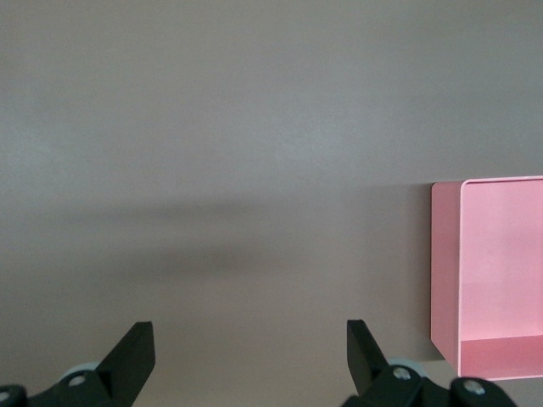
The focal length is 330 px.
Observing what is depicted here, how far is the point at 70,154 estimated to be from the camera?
1.778 ft

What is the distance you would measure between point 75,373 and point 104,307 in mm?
536

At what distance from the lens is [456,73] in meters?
0.557

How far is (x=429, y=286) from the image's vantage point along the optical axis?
1.952 ft

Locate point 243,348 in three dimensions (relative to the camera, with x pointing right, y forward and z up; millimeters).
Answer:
(-55, 590, -260)

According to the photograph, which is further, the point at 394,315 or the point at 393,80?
the point at 394,315

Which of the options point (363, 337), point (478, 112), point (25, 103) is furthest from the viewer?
point (478, 112)

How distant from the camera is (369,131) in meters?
0.561

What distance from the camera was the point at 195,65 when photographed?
1.759 feet

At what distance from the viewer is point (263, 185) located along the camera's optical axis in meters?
0.563

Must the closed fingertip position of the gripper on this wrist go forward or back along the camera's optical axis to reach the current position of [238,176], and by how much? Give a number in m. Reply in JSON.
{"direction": "forward", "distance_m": 0.395}

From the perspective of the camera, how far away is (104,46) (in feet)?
1.727

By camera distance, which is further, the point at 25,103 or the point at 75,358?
the point at 75,358

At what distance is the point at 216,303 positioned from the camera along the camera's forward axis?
1.900ft

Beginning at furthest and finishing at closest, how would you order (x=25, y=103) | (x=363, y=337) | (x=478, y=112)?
1. (x=478, y=112)
2. (x=25, y=103)
3. (x=363, y=337)

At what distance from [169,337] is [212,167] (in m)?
0.313

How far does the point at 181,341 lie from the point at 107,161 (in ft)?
1.110

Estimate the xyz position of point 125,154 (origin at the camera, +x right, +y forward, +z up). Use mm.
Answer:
(-246, 546, 84)

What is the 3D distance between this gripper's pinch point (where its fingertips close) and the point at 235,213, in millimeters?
407

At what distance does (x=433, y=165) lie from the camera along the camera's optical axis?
1.879 feet

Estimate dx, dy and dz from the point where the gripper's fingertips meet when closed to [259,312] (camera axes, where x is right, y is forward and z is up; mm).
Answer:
(-15, 421, -132)

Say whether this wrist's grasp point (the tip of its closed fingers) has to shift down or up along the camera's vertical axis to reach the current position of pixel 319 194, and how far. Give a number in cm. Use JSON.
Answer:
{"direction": "up", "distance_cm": 7.8}

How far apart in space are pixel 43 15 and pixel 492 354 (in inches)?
36.77

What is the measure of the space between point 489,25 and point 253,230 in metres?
0.530

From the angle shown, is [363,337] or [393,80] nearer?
[363,337]

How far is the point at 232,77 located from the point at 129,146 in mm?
207

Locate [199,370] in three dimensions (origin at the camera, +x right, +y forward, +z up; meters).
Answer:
(-0.133, 0.590, -0.299)
